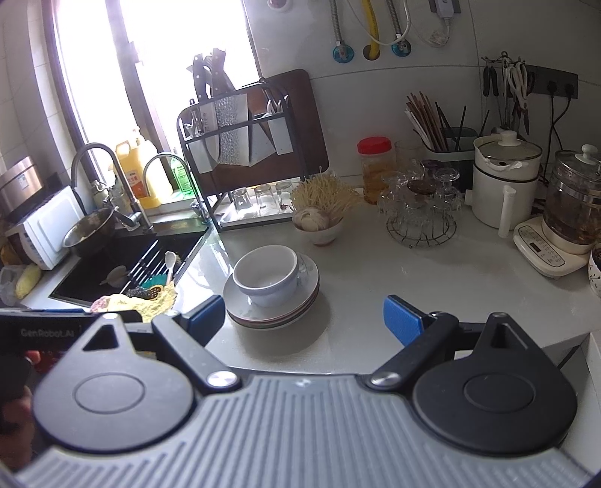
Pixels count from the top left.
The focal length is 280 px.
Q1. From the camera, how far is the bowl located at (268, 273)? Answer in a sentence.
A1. Its depth is about 20.9 inches.

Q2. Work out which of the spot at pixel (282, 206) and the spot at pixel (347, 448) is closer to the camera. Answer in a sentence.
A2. The spot at pixel (347, 448) is nearer the lens.

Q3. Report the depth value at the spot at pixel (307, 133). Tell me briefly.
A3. Depth: 27.8 inches.

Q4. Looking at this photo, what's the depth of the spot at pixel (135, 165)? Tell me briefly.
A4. 35.3 inches.

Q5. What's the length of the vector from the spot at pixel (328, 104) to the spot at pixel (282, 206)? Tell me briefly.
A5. 12.4 inches or so.

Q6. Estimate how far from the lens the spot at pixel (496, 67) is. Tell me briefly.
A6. About 19.8 inches from the camera.

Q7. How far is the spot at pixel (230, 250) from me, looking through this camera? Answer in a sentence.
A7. It's roughly 27.8 inches from the lens.

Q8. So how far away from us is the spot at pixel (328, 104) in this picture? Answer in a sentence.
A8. I'd estimate 27.9 inches.

